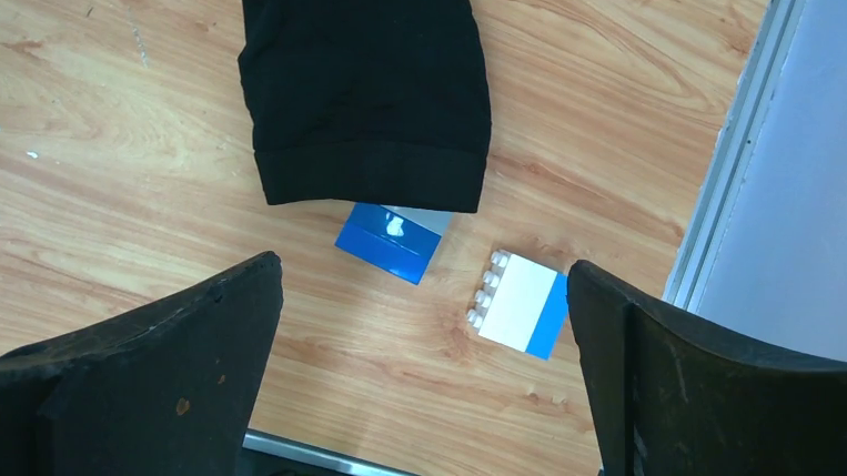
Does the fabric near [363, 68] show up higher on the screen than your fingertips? Yes.
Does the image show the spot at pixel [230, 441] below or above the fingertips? In the image, the spot at pixel [230, 441] is below the fingertips.
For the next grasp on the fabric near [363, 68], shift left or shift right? It's left for the fabric near [363, 68].
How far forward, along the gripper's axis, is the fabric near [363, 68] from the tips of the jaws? 18.8 cm forward.
